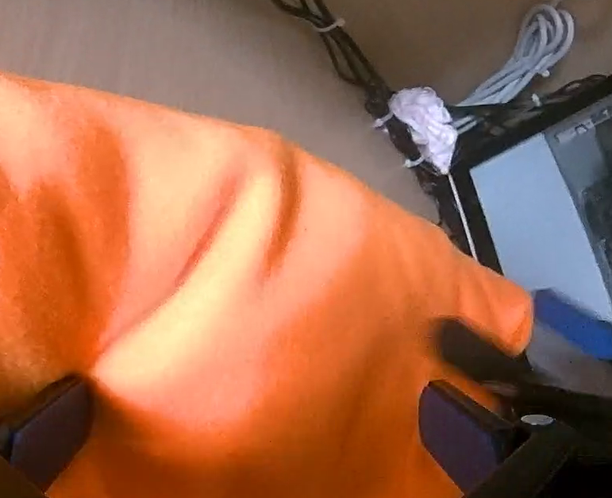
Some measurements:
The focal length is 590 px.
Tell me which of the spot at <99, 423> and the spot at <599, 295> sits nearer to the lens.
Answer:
spot at <99, 423>
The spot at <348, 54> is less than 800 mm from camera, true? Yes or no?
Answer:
yes
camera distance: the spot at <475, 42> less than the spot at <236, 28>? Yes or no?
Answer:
no
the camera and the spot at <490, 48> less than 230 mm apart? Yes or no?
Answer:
no
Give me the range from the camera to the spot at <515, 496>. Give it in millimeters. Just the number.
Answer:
75
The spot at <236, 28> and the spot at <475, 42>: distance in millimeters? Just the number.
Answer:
270
